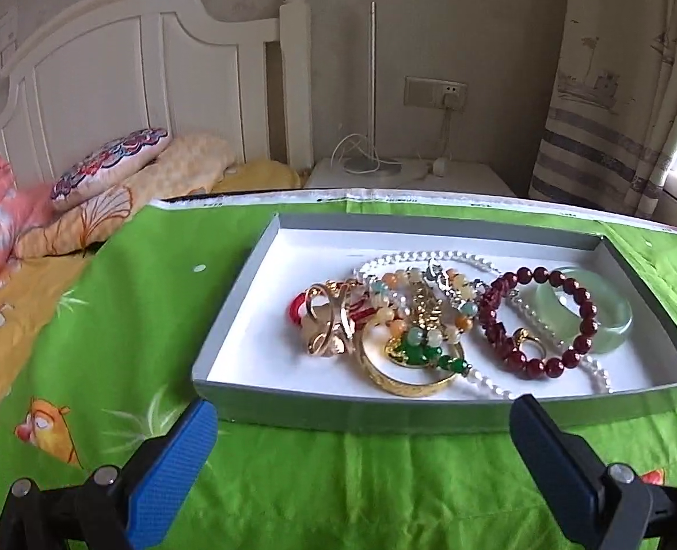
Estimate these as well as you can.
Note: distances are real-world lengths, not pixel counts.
As the crow flies, the spot at <276, 44> to the spot at <634, 315> is 98.6 cm.
The distance separating the spot at <320, 512> and the spot at <581, 493> is roughly 10.5 cm.
In this photo, of the spot at <347, 252> and the spot at <320, 512>, the one closer to the camera is the spot at <320, 512>.
